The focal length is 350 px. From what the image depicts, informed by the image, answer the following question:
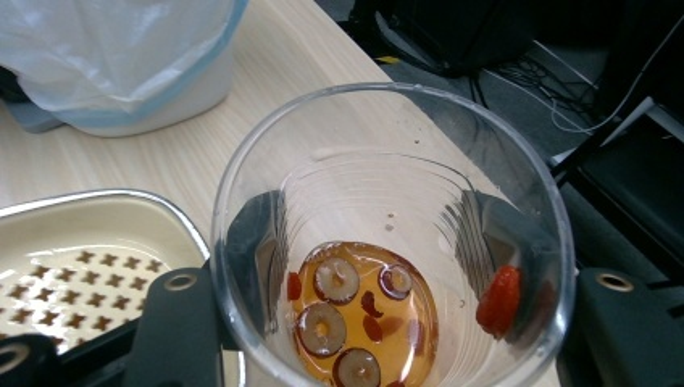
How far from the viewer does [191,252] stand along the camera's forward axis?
6.85 inches

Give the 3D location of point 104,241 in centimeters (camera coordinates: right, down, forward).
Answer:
(-12.4, 2.4, 18.2)

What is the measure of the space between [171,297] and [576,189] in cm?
106.6

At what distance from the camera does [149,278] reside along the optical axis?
18.0 centimetres

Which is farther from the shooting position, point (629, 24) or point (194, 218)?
point (629, 24)

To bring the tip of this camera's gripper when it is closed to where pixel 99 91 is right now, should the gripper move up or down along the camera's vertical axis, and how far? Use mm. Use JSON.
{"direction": "up", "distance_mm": 90}

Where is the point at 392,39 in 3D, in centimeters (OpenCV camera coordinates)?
(26.1, -77.4, 174.3)

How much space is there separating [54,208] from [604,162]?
112.8 centimetres

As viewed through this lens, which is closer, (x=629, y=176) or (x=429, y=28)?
(x=629, y=176)

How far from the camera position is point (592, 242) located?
132.4 centimetres

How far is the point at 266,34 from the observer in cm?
51.1

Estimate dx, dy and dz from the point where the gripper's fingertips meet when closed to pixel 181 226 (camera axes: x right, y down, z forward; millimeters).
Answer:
(-89, 8, 62)

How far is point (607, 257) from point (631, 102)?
0.833m

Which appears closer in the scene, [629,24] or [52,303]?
[52,303]

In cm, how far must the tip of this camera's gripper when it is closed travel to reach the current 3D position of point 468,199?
3.9

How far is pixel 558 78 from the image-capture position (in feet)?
6.479

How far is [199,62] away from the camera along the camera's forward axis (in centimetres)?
30.1

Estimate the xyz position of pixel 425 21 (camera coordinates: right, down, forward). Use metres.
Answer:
(0.402, -0.821, 1.656)

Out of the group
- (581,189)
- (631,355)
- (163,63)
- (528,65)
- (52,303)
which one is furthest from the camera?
(528,65)

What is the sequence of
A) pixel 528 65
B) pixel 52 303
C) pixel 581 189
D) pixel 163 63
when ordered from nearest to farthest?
pixel 52 303
pixel 163 63
pixel 581 189
pixel 528 65

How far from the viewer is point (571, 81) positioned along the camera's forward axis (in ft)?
6.360

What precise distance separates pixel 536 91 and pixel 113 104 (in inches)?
81.27

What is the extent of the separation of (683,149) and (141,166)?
55.88 inches

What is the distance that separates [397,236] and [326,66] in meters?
0.397

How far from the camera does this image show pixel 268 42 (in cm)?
50.0

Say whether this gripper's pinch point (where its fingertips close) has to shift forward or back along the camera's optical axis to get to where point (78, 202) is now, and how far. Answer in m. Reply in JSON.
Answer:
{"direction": "forward", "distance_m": 0.057}

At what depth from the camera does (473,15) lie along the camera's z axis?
1511 millimetres
